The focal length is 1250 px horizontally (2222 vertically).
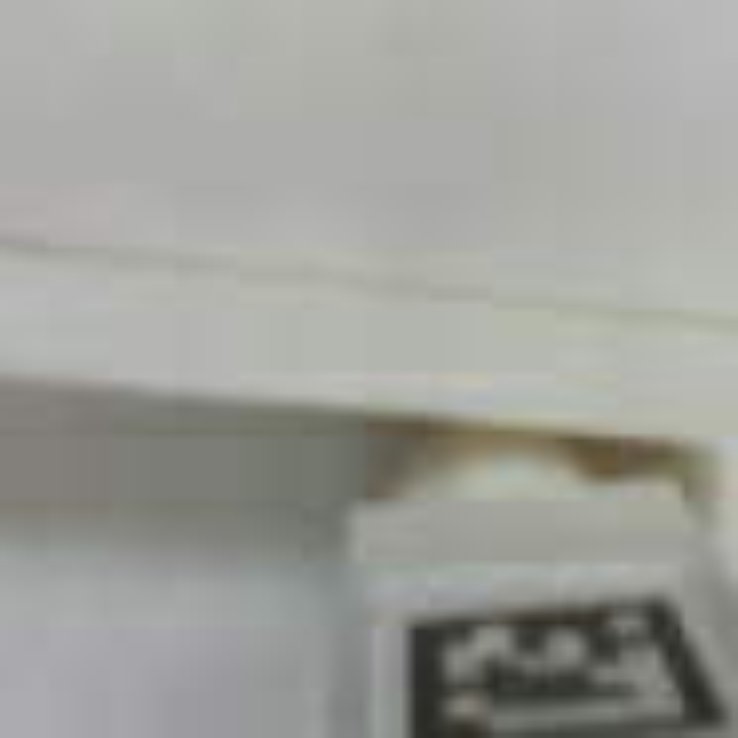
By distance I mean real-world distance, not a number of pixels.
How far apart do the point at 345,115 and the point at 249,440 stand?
0.116 ft

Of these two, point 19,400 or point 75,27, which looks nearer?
point 75,27

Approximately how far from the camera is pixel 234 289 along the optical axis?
119mm

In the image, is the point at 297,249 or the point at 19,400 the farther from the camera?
the point at 19,400

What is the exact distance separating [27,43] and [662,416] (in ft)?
0.20

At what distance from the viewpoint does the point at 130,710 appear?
0.490 feet

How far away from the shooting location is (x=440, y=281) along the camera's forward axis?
0.12 meters

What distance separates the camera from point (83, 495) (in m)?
0.15

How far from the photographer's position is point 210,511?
147 millimetres

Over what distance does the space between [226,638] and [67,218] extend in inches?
1.58

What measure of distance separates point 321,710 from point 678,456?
0.05 meters

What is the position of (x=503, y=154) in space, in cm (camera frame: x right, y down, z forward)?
(1.3, -1.1, 11.8)

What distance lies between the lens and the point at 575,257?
118 mm

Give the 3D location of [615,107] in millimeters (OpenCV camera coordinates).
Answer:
(23, -14, 117)

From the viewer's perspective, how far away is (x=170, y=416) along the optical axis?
146mm

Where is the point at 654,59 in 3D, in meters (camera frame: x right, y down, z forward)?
(0.027, -0.017, 0.117)

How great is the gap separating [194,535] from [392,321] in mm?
38

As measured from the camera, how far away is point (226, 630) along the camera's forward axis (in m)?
0.15

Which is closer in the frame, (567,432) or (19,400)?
(567,432)

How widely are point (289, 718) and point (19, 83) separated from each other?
0.05 meters

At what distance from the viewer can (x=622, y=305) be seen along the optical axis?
4.67 inches
